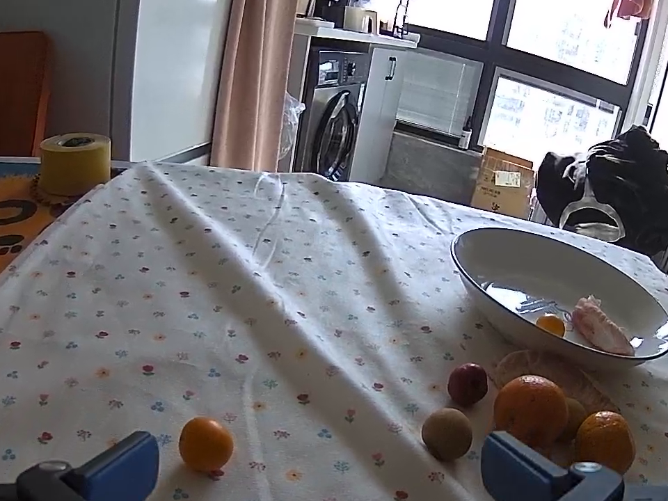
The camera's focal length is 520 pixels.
Prompt: If the box drawn around the tiny orange round fruit at (206, 444) is expanded until it covers the small orange fruit at (604, 438) too, which vertical edge of the box stays where it was, the left or right one?
Response: left

Prompt: From the camera's view, which side of the small orange fruit at (604, 438) should I push, left or right, to slide it away from the tiny orange round fruit at (206, 444)?
Response: left

